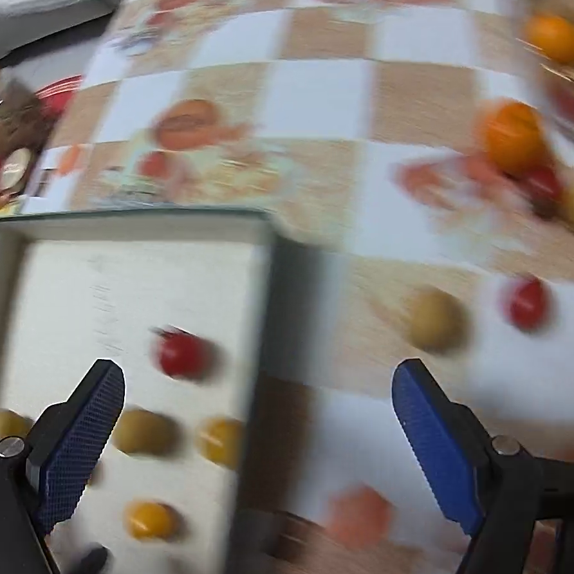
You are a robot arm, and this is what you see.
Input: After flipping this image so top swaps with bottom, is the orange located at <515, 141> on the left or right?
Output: right
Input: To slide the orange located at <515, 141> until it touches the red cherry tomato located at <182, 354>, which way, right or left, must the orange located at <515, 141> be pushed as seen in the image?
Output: left
